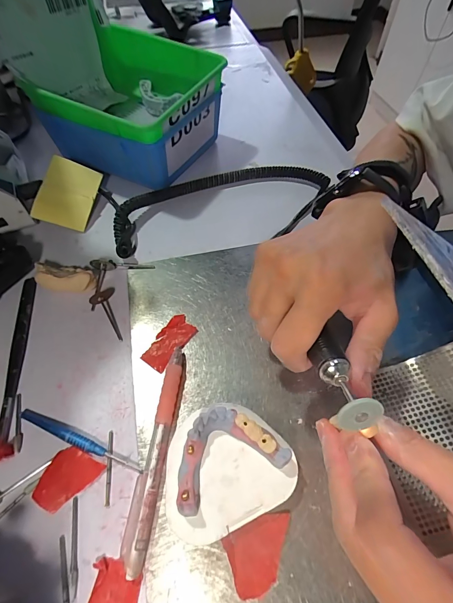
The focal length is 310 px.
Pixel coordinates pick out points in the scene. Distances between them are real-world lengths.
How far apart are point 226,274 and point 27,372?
0.18 metres

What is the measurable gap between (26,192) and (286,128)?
410 millimetres

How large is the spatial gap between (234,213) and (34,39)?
255 mm

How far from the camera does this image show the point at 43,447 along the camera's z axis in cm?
21.3

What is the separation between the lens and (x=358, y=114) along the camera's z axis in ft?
4.15

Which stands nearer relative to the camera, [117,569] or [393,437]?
[393,437]

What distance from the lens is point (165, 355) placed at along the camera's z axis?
0.24 m

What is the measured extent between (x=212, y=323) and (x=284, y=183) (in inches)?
8.17

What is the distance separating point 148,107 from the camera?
377 millimetres

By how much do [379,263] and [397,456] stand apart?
107 millimetres

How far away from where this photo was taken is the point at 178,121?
32.4 centimetres

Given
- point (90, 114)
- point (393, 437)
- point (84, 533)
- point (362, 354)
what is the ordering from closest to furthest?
point (393, 437), point (362, 354), point (84, 533), point (90, 114)

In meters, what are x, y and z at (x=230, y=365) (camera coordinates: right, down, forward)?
(0.003, 0.049, 0.243)

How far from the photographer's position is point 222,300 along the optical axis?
0.903 feet

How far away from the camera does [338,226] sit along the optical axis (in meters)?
0.21

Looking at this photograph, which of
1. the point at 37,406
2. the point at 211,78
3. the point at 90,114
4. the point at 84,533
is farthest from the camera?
the point at 211,78

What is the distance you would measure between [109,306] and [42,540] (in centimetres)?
16.4

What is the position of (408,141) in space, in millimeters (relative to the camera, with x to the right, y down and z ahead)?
(184, -163, 320)

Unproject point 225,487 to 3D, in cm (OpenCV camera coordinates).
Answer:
(-0.1, 11.0, 18.5)

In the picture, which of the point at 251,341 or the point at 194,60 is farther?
the point at 194,60

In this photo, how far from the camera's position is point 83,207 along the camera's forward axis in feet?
1.07

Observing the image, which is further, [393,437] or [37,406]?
[37,406]

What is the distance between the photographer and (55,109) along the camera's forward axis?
0.31 meters
